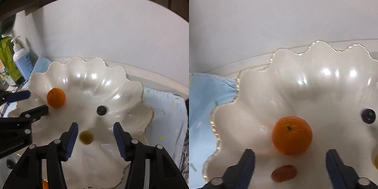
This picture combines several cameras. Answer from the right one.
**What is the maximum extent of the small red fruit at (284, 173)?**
3.0 centimeters

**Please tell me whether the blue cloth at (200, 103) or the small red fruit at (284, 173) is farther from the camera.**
the blue cloth

